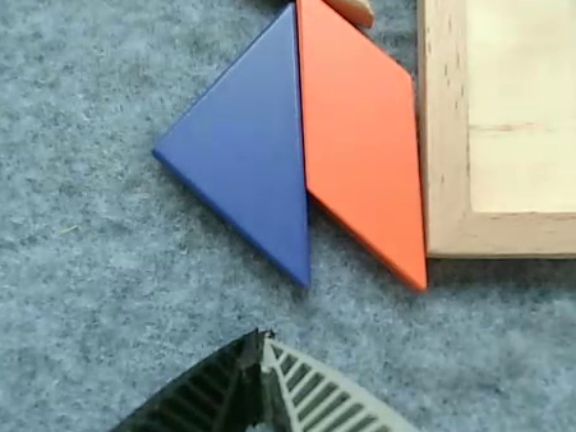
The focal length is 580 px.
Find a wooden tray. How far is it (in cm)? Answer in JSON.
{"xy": [562, 63], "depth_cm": 13.4}
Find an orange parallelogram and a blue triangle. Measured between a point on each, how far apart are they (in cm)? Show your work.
Orange parallelogram: at (363, 175), depth ≈ 12.7 cm
Blue triangle: at (235, 146), depth ≈ 12.7 cm
Gap in the image plane ≈ 2.9 cm
Depth gap = 12.7 − 12.7 = 0.0 cm
Total distance = √(gap in the image plane² + depth gap²) = √(2.9² + 0.0²) = 2.9 cm
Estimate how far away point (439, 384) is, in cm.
13.0
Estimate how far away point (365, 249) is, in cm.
13.4
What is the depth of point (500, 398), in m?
0.130
